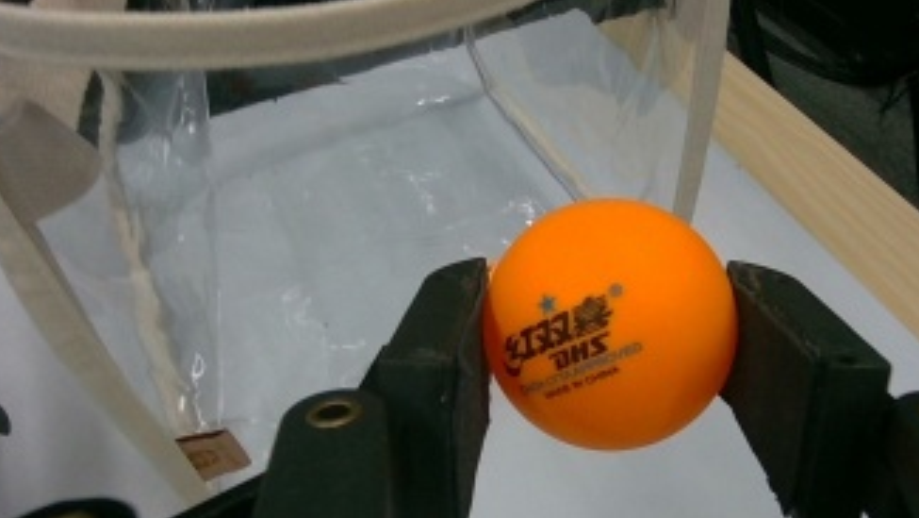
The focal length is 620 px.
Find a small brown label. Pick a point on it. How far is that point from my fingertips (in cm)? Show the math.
Where the fingertips would meet: pixel (604, 309), depth ≈ 11.2 cm
Small brown label: pixel (213, 451), depth ≈ 23.3 cm
Forward = object depth − fingertip depth = 23.3 − 11.2 = 12.1 cm
Right of the fingertips ≈ -14.0 cm
Down from the fingertips ≈ 6.1 cm
Distance = √(forward² + right² + down²) = √(12.1² + (-14.0)² + 6.1²) = 19.5 cm
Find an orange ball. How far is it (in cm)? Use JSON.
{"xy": [609, 312], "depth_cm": 6.9}
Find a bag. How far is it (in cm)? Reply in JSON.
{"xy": [284, 117], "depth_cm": 40.6}
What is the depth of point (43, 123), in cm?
15.5
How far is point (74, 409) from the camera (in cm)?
28.8
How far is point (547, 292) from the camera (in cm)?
7.1
